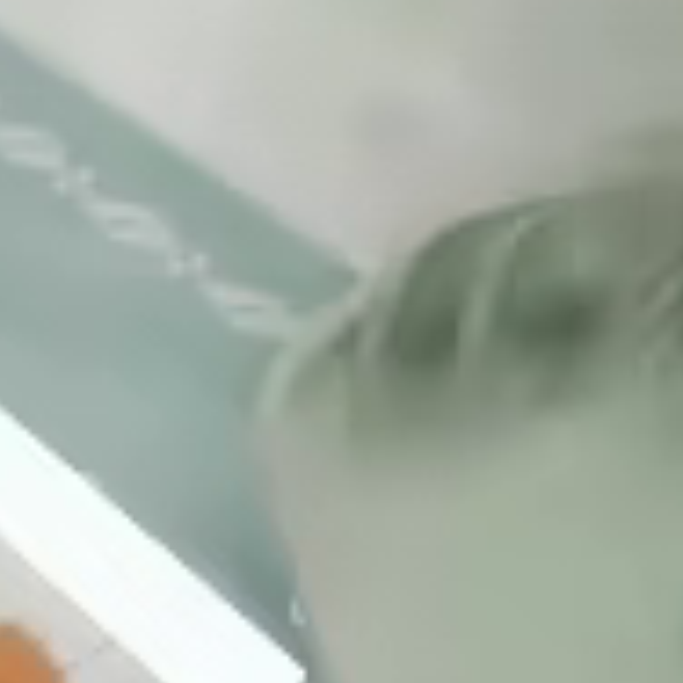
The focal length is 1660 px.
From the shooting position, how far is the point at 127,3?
33.0 cm

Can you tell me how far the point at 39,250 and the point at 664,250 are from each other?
0.15m

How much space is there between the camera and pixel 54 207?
1.145 feet

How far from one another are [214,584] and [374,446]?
53mm

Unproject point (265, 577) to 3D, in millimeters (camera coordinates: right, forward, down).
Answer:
(-15, 316, 45)

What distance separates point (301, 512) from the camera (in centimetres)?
30.8

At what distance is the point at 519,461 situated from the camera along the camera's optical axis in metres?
0.28

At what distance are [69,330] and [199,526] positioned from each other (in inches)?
2.10

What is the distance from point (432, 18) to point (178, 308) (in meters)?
0.08

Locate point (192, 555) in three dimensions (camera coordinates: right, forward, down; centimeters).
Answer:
(-3.0, 32.8, 4.3)

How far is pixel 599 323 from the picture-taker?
0.27 meters

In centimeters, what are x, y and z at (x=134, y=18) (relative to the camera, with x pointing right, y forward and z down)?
(-4.0, 32.9, -6.2)

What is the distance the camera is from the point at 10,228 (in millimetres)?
359

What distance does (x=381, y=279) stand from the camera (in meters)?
0.29

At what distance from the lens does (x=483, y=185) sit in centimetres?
27.8

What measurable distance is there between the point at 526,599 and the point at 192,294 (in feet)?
0.30

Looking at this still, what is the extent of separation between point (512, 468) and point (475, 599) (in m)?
0.02

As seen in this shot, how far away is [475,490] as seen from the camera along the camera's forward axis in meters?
0.28
